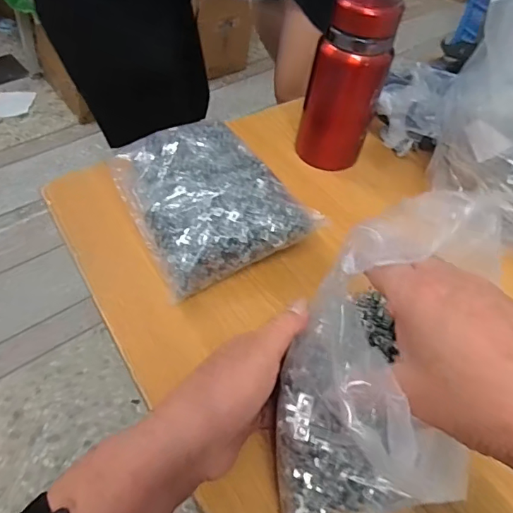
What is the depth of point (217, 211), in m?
0.490
